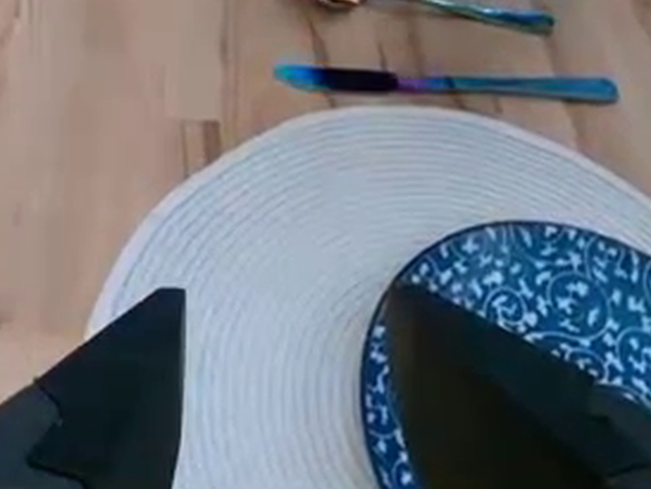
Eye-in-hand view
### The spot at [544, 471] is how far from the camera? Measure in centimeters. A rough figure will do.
7 centimeters.

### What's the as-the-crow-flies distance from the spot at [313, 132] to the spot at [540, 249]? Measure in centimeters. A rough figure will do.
14 centimeters.

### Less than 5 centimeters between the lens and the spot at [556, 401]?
Nope.

